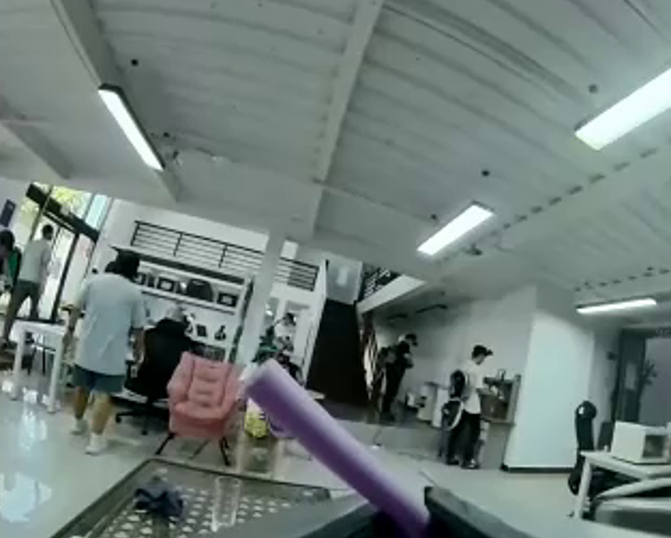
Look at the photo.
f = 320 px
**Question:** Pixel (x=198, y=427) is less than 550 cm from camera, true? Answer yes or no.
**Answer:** yes

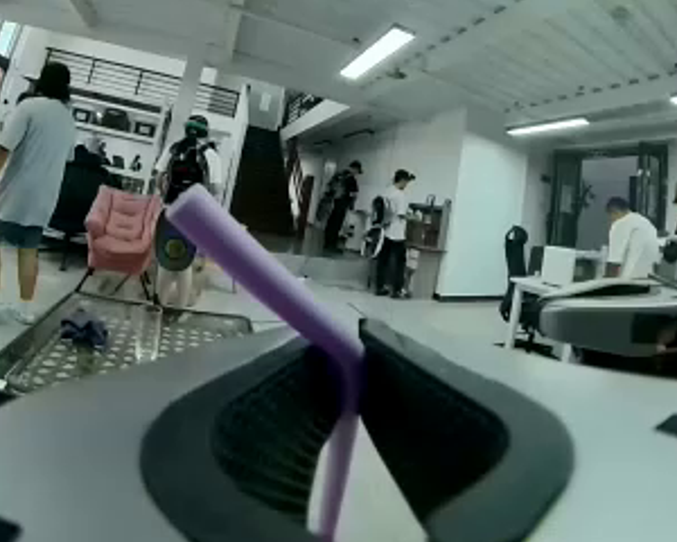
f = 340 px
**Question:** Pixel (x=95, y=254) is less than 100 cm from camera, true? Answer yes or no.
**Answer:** no

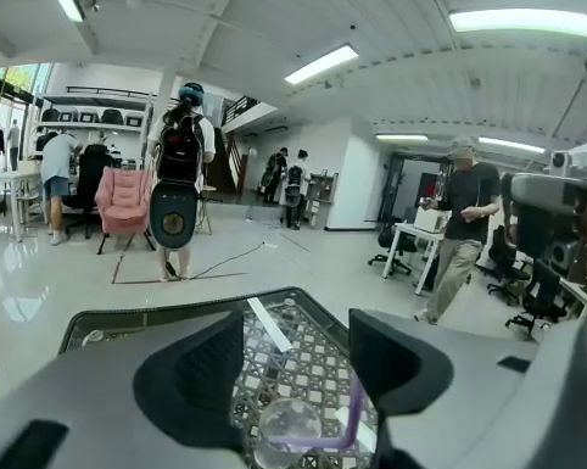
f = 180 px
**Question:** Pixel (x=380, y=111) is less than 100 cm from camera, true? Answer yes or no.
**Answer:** no

